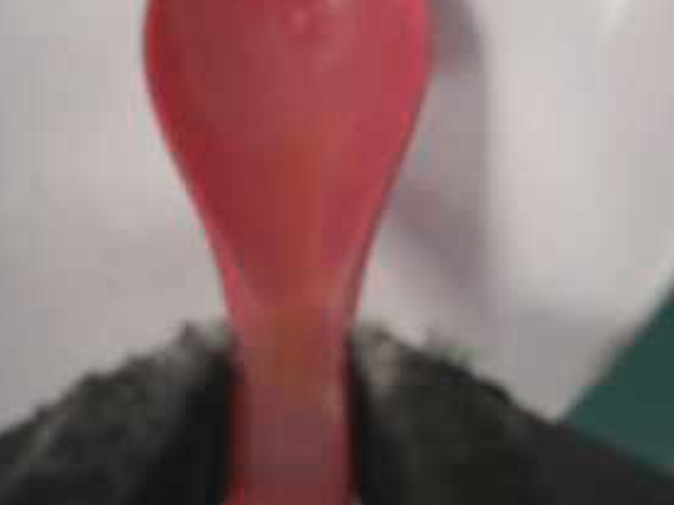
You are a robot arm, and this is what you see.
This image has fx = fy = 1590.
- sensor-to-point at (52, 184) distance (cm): 22.0
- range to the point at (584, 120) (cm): 19.6
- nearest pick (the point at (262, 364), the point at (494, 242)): point at (262, 364)
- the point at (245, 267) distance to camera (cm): 17.2
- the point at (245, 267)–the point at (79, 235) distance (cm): 5.2
